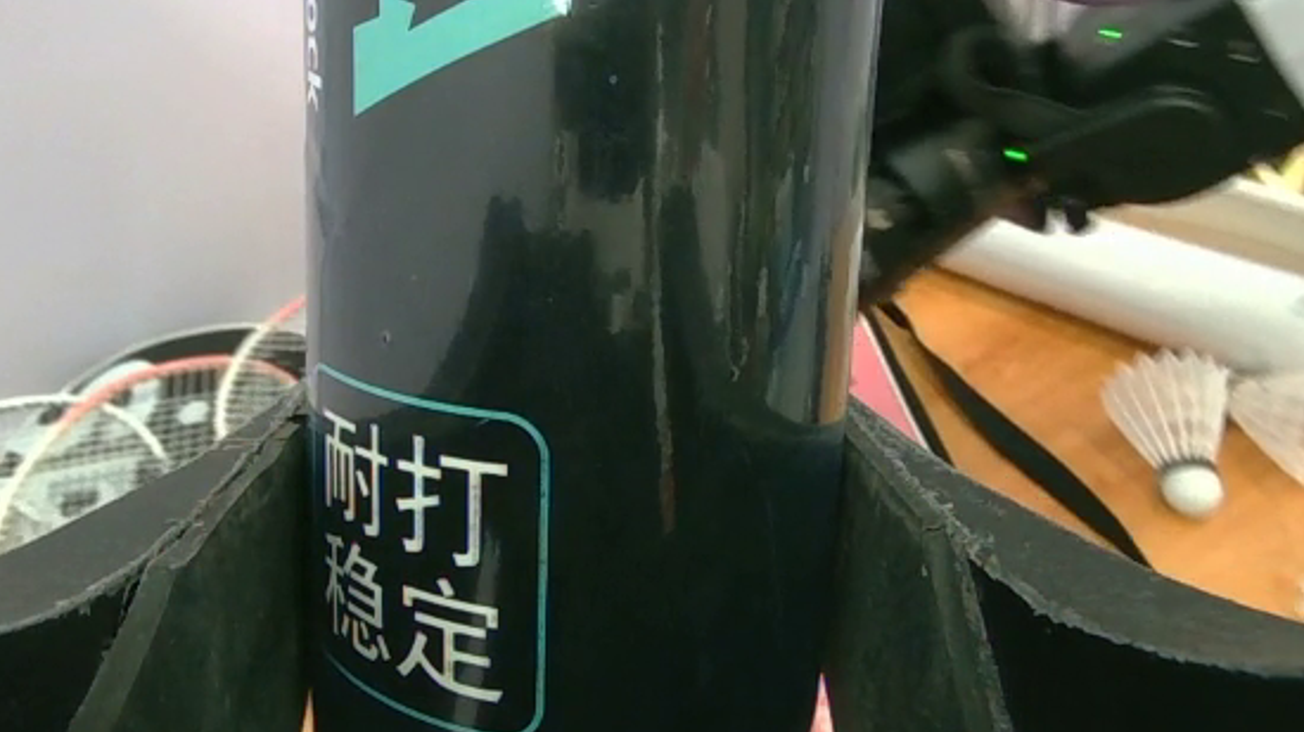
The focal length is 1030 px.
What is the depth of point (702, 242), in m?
0.09
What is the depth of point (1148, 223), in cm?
69.7
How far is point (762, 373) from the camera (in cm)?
9.7
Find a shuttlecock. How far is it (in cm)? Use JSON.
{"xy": [1167, 389], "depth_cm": 53.4}
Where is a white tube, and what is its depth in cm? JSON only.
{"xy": [1181, 294], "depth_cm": 59.3}
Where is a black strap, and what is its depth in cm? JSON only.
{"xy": [1006, 437], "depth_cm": 58.0}
